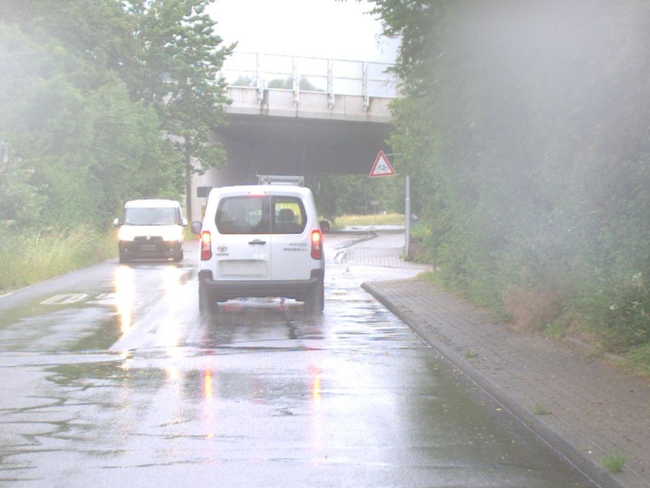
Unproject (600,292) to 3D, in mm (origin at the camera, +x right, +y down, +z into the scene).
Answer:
(2461, 431, 18263)

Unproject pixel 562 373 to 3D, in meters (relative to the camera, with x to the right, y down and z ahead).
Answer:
(1.97, 1.07, 16.93)

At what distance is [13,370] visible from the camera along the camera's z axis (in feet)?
63.9

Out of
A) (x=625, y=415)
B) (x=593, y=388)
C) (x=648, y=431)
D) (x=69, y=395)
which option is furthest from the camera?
(x=69, y=395)

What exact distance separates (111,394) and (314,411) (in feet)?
38.0

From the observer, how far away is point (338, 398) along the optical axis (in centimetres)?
2814

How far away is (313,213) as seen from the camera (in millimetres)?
28123

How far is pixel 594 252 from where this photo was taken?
20377mm

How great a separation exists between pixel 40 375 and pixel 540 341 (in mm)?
5207

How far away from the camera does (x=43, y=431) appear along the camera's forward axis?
14129 mm

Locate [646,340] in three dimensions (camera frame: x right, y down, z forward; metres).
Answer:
(2.69, 0.80, 17.10)

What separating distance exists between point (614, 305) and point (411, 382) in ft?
134

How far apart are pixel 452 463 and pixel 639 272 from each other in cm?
698

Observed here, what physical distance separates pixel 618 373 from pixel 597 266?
3.74m

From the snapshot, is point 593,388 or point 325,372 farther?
point 325,372

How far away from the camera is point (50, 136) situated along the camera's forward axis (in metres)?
52.7

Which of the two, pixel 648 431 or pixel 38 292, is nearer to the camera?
pixel 648 431

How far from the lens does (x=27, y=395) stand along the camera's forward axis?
16.7m

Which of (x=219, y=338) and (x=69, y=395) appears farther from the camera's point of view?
(x=219, y=338)

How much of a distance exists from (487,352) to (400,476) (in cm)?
781

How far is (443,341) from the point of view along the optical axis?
22570mm

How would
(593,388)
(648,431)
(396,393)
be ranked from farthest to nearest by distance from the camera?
(396,393) → (593,388) → (648,431)

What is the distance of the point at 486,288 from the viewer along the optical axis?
2974 cm
